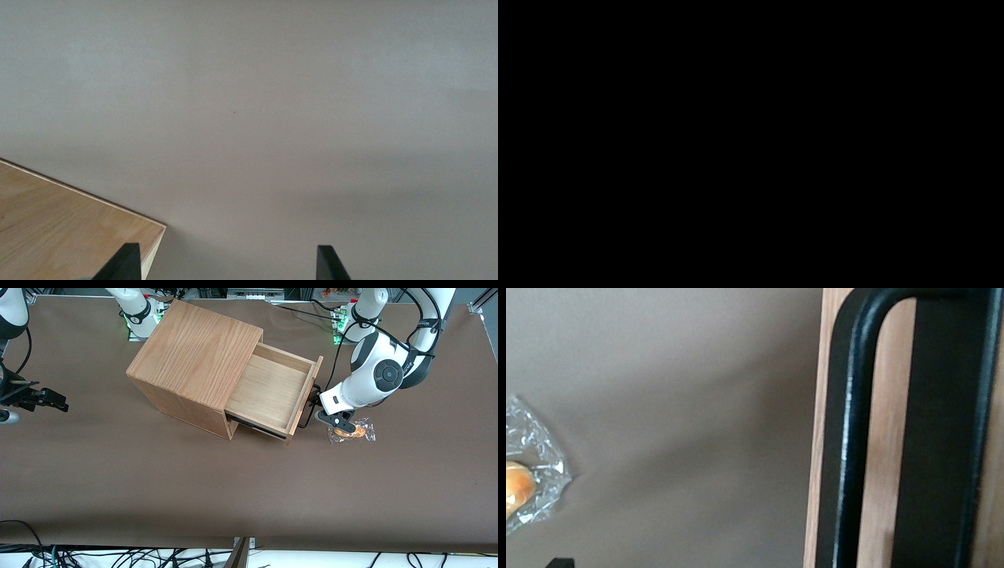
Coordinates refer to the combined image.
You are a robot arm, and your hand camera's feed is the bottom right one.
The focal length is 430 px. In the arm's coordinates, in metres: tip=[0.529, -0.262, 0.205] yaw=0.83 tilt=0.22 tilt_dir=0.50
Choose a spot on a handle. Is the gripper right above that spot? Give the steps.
Handle: at (850, 470)
Spot straight below the gripper: (663, 418)
Error right in the picture ≈ 0.028 m
Error up in the picture ≈ 0.051 m (as if seen from straight overhead; perspective puts the point's pixel below the landing spot)
Picture right, in the arm's axes = (cos(yaw), sin(yaw)) = (cos(0.83), sin(0.83)) = (0.675, 0.738)
Picture up, in the arm's axes = (-sin(yaw), cos(yaw)) = (-0.738, 0.675)
Move = error right × picture right + error up × picture up = 0.028 × (0.675, 0.738) + 0.051 × (-0.738, 0.675) = (-0.019, 0.055) m
Target = tip + move = (0.529, -0.262) + (-0.019, 0.055) = (0.510, -0.207) m
Distance to move = √((-0.019)² + 0.055²) = 0.058 m
Lined up (within 0.02 m)? 0.058 ≥ 0.02, so no
